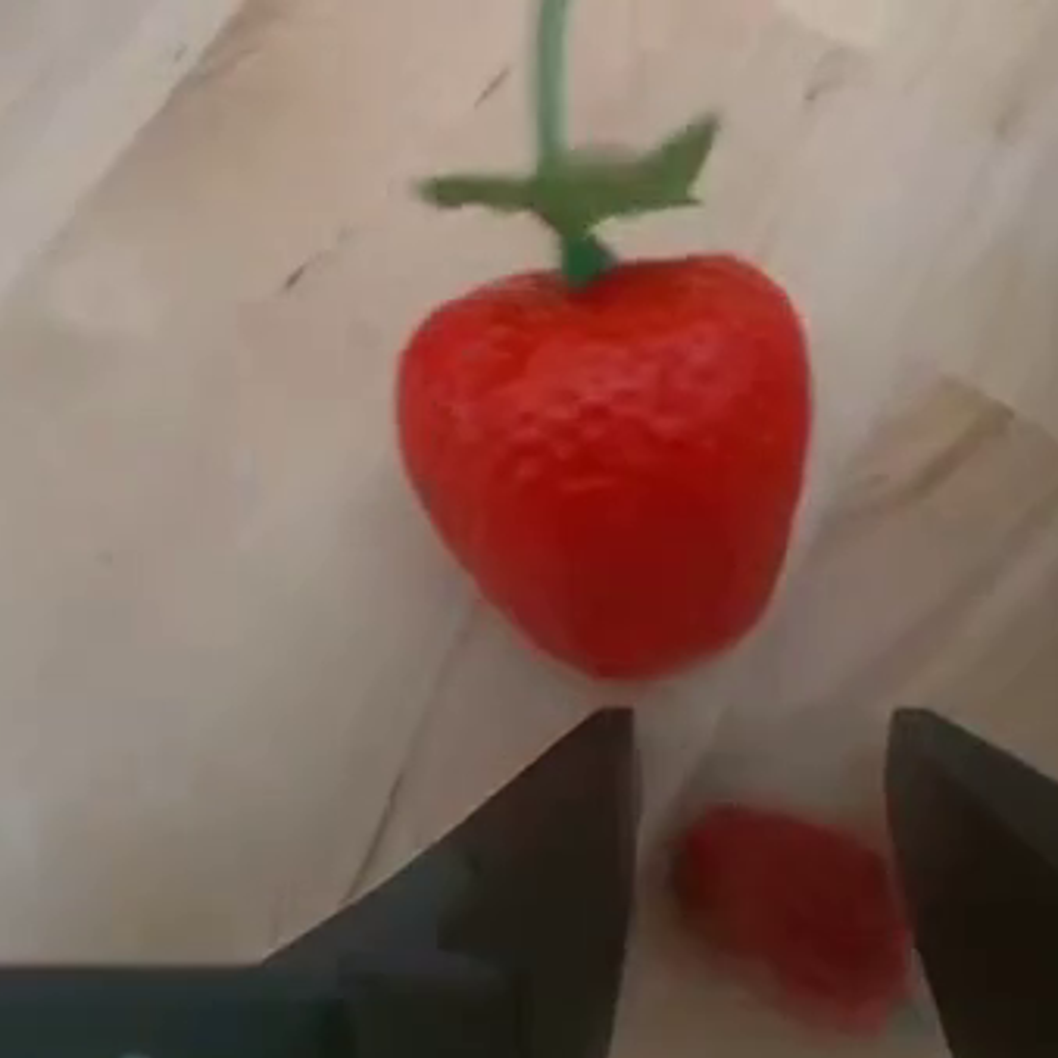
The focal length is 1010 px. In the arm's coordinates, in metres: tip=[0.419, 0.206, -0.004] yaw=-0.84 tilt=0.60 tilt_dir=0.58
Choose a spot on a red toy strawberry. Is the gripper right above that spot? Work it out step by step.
Red toy strawberry: pixel (603, 454)
Going straight down, the gripper lands at: (769, 743)
Gap right in the image: about -0.020 m
Gap up in the image: about 0.021 m
Image right, in the arm's axes = (cos(yaw), sin(yaw)) = (cos(-0.84), sin(-0.84)) = (0.667, -0.745)
Image up, in the arm's axes = (-sin(yaw), cos(yaw)) = (0.745, 0.667)
Move = gap right * image right + gap up * image up = -0.020 * (0.667, -0.745) + 0.021 * (0.745, 0.667) = (0.002, 0.029) m
Target = tip + move = (0.419, 0.206) + (0.002, 0.029) = (0.421, 0.235) m
Length of the move = sqrt(0.002^2 + 0.029^2) = 0.029 m
Lined up (within 0.02 m)? 0.029 >= 0.02, so no
